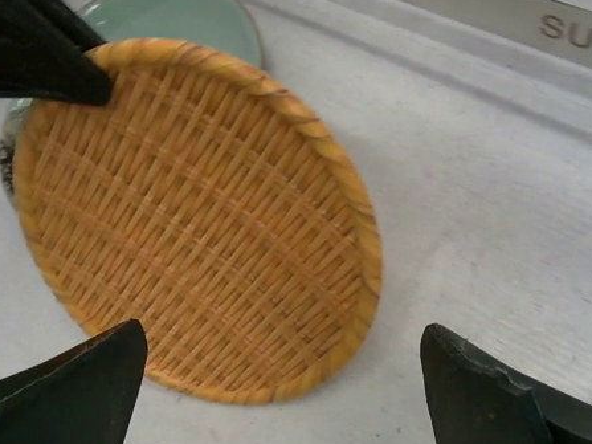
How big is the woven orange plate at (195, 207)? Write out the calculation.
True size: about 15.5 cm
Edge pixels: (95, 108), (336, 371)
Size in pixels = sqrt((336 - 95)^2 + (371 - 108)^2) = 357 px
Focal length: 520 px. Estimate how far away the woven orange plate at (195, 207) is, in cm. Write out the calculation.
Distance = focal length * true size / size in pixels = 520 * 15.5 / 357 = 22.6 cm
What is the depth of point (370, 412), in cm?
25.4
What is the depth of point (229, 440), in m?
0.272
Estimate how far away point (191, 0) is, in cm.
34.5
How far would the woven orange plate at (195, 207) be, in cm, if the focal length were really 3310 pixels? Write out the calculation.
Distance = focal length * true size / size in pixels = 3310 * 15.5 / 357 = 143.7 cm
